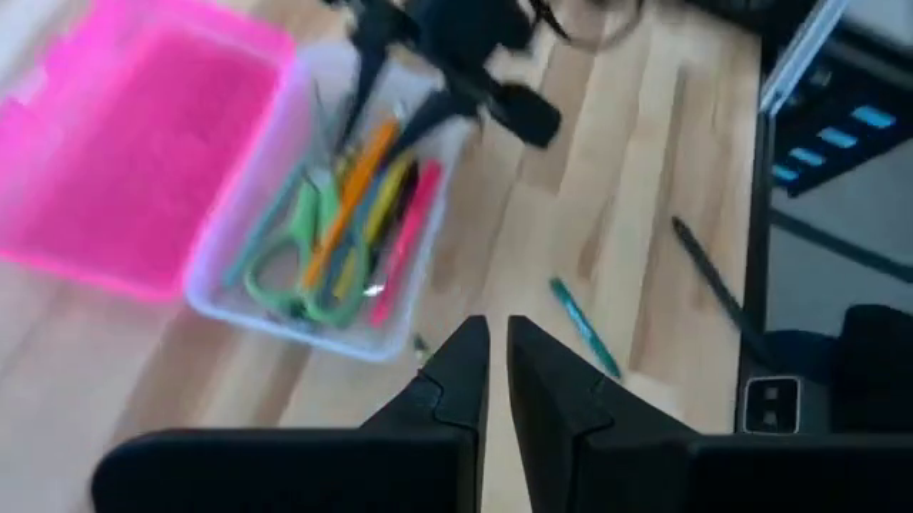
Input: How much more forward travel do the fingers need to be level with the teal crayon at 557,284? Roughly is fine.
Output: 246 mm
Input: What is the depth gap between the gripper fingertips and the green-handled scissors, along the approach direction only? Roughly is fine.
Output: 181 mm
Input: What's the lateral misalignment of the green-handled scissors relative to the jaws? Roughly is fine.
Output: 121 mm to the left
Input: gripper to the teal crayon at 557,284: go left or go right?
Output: Right
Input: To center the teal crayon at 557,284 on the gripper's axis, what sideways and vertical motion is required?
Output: 67 mm to the right, 89 mm down
